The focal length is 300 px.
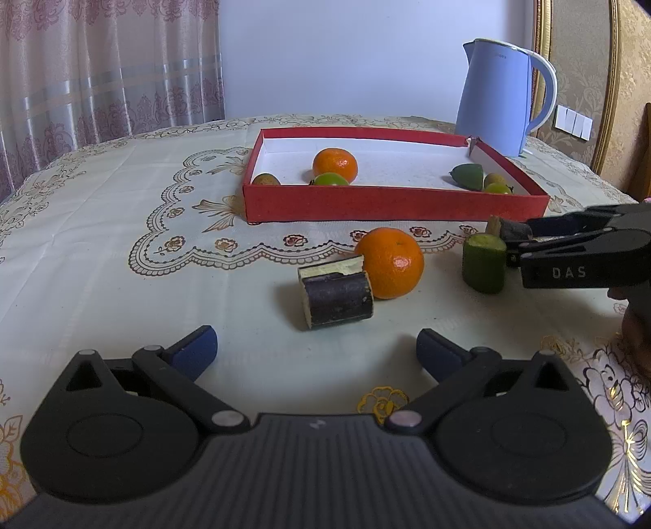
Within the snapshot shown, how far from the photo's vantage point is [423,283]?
19.1 centimetres

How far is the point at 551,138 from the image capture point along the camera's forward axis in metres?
0.773

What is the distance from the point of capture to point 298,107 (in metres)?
1.104

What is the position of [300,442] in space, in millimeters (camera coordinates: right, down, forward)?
(-4, 37, 53)

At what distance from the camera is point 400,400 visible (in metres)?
0.125

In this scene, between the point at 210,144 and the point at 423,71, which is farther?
the point at 423,71

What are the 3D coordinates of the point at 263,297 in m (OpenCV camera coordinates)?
(-0.032, 0.023, 0.176)

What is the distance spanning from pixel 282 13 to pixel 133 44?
0.572 m

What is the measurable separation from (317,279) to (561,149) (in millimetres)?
1151

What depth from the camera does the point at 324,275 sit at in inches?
5.74

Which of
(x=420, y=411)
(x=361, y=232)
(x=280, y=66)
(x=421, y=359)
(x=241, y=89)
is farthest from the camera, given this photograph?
(x=241, y=89)

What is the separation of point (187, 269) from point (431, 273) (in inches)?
6.57

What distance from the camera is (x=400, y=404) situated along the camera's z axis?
123 mm

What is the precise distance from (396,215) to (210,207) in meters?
0.164

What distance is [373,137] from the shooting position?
379 mm

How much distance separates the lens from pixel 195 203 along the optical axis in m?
0.269

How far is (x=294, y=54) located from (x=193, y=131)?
2.423ft

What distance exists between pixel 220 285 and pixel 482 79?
56.0 cm

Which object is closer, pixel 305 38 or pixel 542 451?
pixel 542 451

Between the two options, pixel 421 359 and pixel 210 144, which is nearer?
pixel 421 359

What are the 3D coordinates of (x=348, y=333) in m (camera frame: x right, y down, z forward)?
(0.016, 0.040, 0.157)

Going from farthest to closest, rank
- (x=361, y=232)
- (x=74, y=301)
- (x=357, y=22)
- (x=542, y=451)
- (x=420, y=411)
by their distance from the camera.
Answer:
1. (x=357, y=22)
2. (x=361, y=232)
3. (x=74, y=301)
4. (x=420, y=411)
5. (x=542, y=451)

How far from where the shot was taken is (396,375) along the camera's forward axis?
0.444 ft
